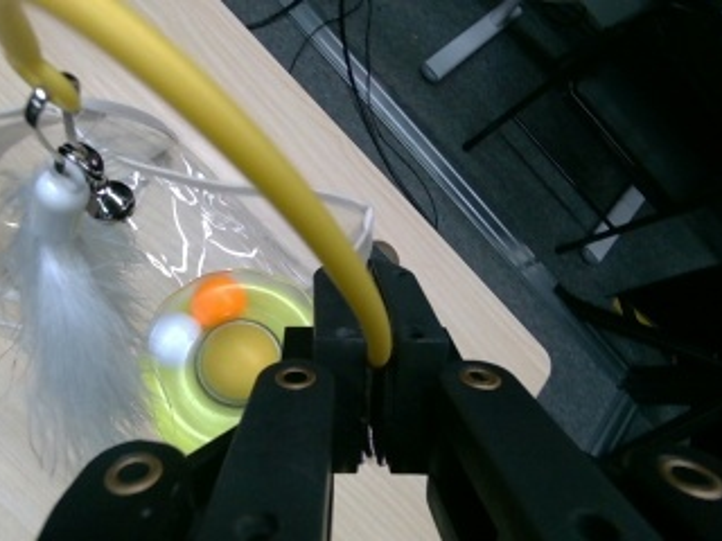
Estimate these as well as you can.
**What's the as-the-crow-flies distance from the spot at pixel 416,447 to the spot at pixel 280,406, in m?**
Estimated: 0.029 metres.

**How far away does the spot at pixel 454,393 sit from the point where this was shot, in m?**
About 0.071 metres from the camera.

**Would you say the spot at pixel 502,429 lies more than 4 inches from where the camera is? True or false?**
False.

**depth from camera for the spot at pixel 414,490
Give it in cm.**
It's roughly 51.6 centimetres from the lens.

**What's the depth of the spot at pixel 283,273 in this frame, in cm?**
Close to 50.9 centimetres.

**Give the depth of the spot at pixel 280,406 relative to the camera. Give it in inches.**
Roughly 2.6 inches from the viewpoint.

